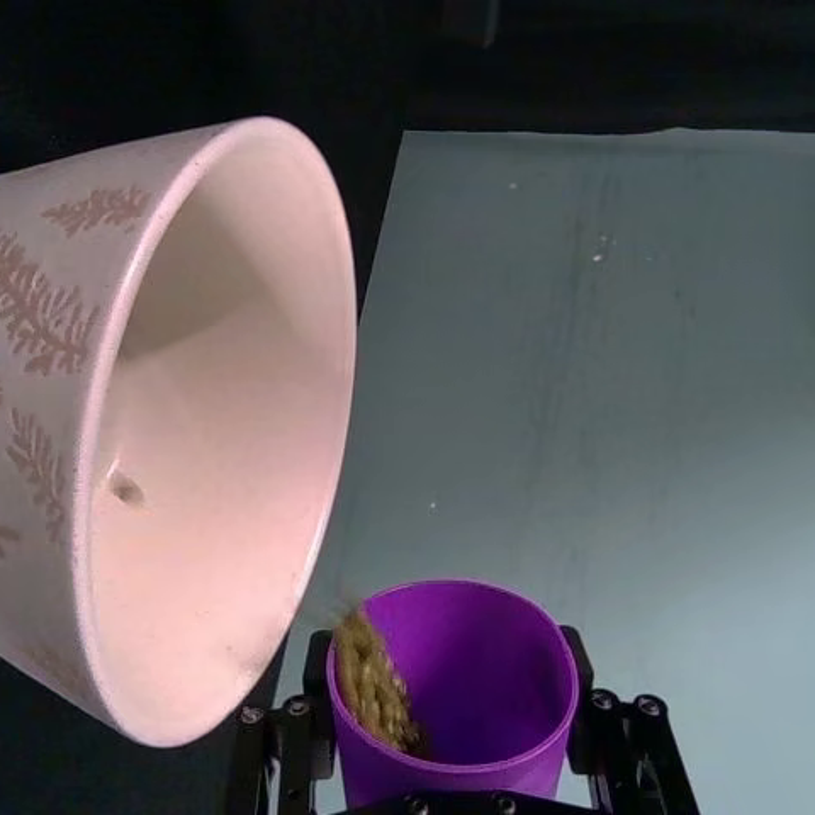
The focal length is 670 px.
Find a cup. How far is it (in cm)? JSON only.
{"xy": [450, 688], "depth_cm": 16.6}
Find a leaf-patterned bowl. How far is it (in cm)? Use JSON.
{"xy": [129, 427], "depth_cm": 20.8}
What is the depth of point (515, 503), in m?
0.74
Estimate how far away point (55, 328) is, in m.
0.10
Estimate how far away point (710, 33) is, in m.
0.73
